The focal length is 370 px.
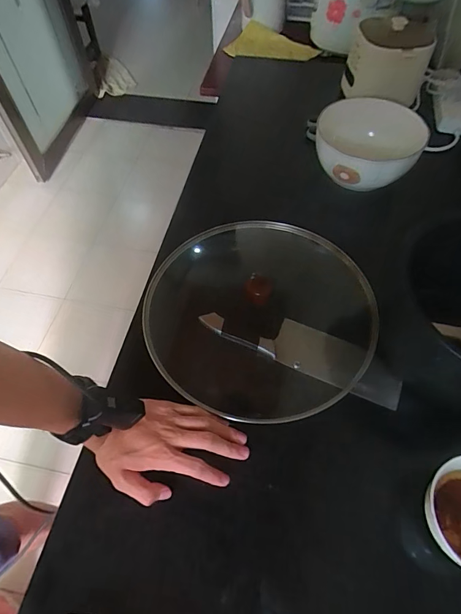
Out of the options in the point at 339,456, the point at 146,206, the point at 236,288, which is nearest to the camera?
the point at 339,456

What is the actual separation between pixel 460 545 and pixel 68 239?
178.2 centimetres

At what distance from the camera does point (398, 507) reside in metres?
0.424

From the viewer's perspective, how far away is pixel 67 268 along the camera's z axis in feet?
5.647

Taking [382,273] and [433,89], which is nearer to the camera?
[382,273]

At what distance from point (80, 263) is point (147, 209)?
46.5cm

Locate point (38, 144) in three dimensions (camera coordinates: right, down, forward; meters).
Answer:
(-0.872, -0.736, 1.651)

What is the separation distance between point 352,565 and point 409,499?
100 mm

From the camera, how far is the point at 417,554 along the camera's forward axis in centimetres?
39.5

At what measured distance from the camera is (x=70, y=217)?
1.764 m

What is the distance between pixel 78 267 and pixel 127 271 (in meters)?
0.241

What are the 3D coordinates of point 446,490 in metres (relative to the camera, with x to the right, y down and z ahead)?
(0.241, 0.205, 0.412)

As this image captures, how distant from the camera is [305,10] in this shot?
1148 millimetres

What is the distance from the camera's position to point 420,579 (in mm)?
382

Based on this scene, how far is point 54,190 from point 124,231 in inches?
14.87

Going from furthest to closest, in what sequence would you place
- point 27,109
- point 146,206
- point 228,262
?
point 146,206, point 27,109, point 228,262

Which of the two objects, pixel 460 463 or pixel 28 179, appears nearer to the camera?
pixel 460 463

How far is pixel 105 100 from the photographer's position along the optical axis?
205.6cm

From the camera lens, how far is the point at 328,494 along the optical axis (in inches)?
16.85

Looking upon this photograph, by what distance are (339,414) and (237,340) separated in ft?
0.537

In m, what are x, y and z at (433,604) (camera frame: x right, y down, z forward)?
(0.203, 0.298, 0.370)

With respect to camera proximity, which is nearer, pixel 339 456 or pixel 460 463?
pixel 460 463

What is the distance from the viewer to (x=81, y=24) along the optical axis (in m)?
2.037
